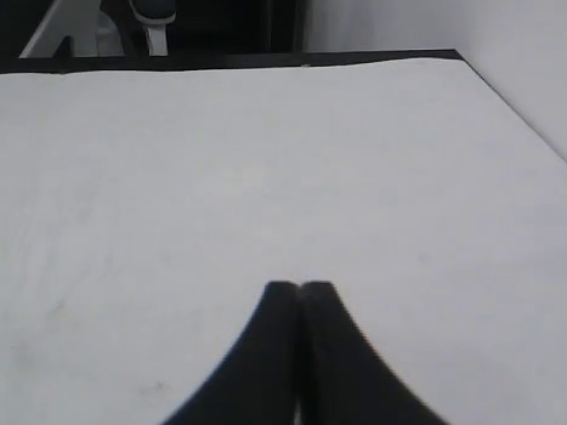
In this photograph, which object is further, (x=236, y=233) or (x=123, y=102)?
(x=123, y=102)

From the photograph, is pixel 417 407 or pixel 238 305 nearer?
pixel 417 407

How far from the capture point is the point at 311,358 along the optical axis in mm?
94

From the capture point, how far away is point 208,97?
0.510 meters

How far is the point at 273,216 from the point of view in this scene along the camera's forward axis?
0.391 meters

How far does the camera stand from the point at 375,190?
42.3cm

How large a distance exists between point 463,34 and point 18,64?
1.381 ft

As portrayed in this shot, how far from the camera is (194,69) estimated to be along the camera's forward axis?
55.3 cm

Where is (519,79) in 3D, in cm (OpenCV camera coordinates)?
(19.8, -11.1, 48.9)

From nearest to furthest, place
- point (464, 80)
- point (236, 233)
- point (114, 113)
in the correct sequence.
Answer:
point (236, 233) → point (114, 113) → point (464, 80)

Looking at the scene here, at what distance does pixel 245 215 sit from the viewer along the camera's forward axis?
391mm

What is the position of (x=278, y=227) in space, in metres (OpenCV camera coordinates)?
(-0.003, 0.010, 0.383)

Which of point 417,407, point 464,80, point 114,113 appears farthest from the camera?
point 464,80

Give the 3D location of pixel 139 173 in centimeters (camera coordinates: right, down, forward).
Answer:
(-10.1, -2.8, 41.9)

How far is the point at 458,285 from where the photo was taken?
1.162ft

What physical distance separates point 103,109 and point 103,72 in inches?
2.72

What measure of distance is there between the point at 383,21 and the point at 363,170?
0.432 metres

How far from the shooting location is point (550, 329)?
33.3 centimetres

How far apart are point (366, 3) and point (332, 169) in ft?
1.704

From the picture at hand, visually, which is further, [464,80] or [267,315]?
[464,80]

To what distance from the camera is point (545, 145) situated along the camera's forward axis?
47.8 centimetres

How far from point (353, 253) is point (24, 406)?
7.56 inches

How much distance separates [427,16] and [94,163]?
421 millimetres
